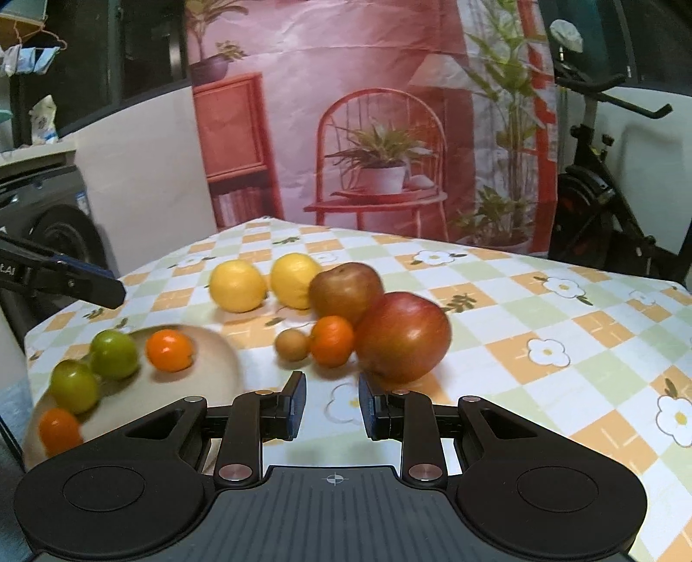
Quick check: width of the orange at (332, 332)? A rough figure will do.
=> 3 cm
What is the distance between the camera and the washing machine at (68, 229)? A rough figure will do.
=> 91 cm
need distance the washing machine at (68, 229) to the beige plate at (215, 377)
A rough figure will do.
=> 118 cm
